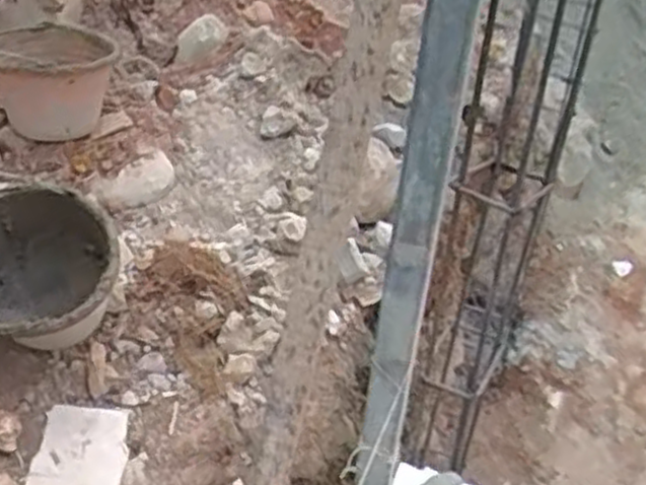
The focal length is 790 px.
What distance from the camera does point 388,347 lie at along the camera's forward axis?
0.776m

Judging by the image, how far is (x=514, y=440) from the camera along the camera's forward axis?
81.35 inches

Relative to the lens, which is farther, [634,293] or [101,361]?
[634,293]

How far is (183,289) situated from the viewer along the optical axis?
4.064ft

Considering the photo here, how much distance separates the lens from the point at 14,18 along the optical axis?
1.681 metres

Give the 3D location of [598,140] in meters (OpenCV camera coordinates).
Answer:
(0.934, -0.347, 2.781)

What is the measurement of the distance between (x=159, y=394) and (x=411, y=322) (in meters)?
0.538

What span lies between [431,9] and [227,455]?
2.401 feet

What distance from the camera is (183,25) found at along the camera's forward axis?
5.661ft

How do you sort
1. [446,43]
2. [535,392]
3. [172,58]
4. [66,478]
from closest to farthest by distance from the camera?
[446,43]
[66,478]
[172,58]
[535,392]

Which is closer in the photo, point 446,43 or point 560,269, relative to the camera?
point 446,43

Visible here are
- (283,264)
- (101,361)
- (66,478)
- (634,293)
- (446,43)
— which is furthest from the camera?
(634,293)

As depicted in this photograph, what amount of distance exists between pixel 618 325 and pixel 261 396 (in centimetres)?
159.7

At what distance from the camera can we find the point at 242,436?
3.679 feet

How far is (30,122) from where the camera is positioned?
1377 millimetres

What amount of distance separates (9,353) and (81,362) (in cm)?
10.8

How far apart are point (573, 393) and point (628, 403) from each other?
0.139 m

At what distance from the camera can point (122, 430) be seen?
1.097 meters

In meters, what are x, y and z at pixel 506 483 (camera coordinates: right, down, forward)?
(0.444, 0.587, 1.957)

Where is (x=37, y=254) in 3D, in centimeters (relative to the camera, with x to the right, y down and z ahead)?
(-44.0, 1.8, 117.5)

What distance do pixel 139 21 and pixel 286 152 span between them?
0.485 meters

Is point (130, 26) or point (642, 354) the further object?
point (642, 354)

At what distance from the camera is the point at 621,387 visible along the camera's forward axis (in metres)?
2.270
